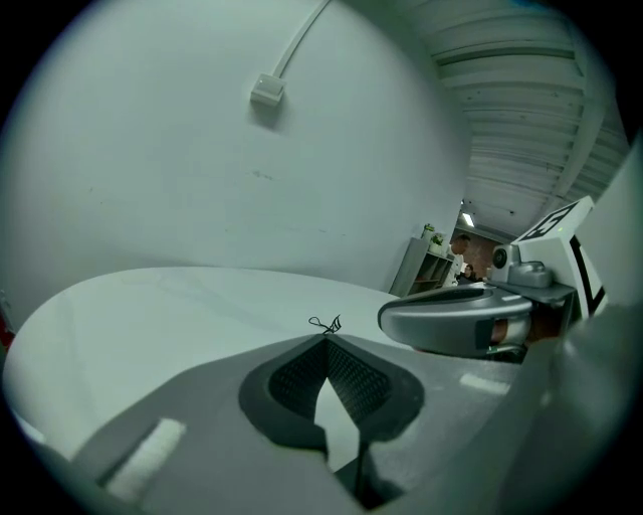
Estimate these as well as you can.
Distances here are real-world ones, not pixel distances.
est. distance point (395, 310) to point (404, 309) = 7 mm
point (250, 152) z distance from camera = 365 mm
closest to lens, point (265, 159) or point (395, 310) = point (395, 310)
